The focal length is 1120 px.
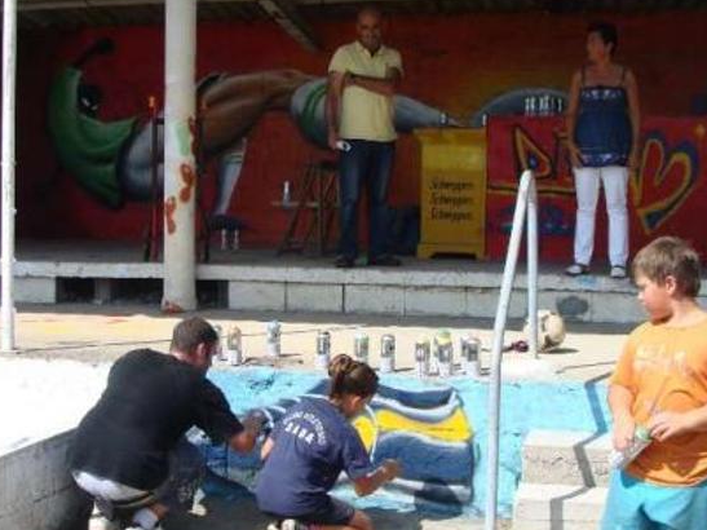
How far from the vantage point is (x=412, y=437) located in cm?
585

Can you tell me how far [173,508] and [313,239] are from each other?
5793mm

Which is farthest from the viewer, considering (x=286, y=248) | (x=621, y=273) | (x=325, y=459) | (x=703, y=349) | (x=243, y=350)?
(x=286, y=248)

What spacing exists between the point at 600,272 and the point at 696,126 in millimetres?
1952

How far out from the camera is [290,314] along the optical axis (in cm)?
840

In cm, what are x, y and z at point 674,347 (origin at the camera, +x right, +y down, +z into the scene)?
(102, 26, 363)

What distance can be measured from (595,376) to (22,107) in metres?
9.12

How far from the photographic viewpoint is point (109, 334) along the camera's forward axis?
7394 mm

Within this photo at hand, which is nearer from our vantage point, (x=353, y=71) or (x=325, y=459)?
(x=325, y=459)

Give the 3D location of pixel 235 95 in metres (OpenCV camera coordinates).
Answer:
(-1.29, -1.86, 12.26)

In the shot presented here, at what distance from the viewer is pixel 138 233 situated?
1268cm

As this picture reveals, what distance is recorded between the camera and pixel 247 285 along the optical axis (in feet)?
28.4

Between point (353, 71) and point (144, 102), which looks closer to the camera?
point (353, 71)

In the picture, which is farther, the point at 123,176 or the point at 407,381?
the point at 123,176

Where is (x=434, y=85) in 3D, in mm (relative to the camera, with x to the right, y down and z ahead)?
(840, -1851, 11702)

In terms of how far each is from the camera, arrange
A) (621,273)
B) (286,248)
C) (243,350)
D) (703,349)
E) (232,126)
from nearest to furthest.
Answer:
1. (703,349)
2. (243,350)
3. (621,273)
4. (286,248)
5. (232,126)

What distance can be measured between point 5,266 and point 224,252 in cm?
417

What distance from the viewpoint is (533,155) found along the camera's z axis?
391 inches

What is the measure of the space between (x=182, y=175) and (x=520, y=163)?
10.5ft

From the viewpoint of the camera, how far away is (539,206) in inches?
392

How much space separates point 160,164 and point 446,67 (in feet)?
10.4

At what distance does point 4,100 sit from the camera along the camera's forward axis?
658cm

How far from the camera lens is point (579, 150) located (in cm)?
791
